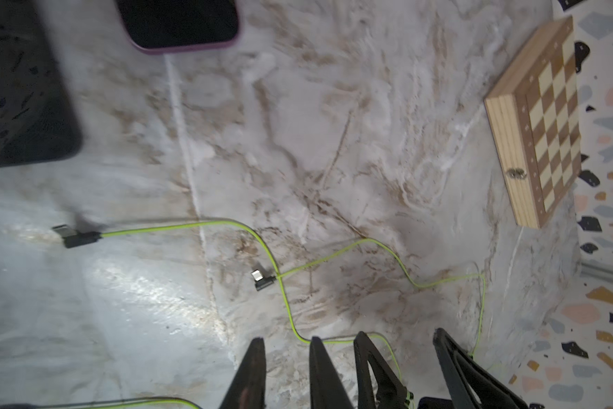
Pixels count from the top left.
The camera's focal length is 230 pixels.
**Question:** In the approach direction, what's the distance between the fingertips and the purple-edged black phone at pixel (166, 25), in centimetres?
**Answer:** 11.5 cm

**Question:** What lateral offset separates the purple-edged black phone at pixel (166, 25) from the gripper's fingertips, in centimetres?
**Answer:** 7.5 cm left

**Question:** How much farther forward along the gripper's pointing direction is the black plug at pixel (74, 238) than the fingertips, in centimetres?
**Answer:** 6.5 cm

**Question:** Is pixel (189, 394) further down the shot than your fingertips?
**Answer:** yes

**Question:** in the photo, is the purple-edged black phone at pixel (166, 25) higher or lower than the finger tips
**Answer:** higher

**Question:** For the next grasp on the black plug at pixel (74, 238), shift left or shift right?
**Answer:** left

